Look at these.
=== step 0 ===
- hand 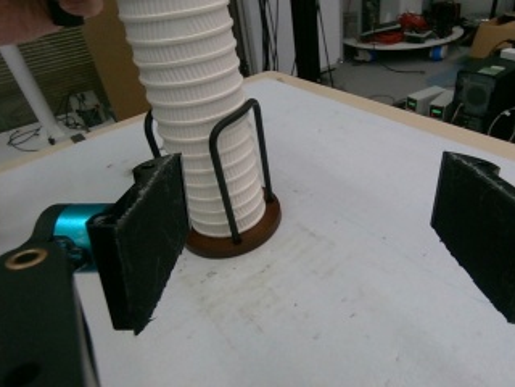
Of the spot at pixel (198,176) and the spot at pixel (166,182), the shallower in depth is the spot at pixel (166,182).
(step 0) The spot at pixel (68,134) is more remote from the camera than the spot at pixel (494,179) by 196.2 cm.
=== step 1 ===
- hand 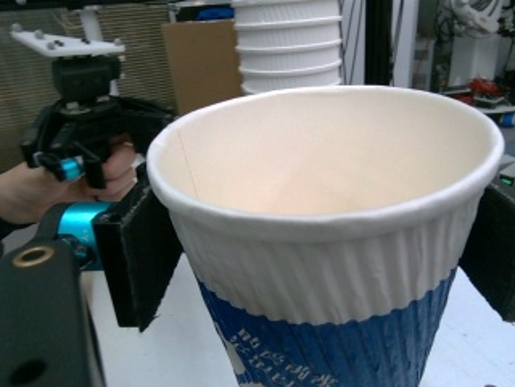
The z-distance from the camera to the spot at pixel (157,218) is 8.5 cm.
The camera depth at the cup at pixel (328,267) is 5.4 cm.
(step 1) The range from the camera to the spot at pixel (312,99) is 10.8 cm.
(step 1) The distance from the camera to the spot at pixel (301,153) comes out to 11.4 cm.
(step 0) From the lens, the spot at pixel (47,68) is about 224.9 cm away.
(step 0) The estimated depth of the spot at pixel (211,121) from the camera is 26.8 cm.
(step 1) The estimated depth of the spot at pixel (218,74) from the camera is 188.6 cm.
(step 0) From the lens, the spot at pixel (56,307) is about 5.7 cm away.
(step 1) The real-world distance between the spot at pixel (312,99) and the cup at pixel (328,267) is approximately 6.8 cm.
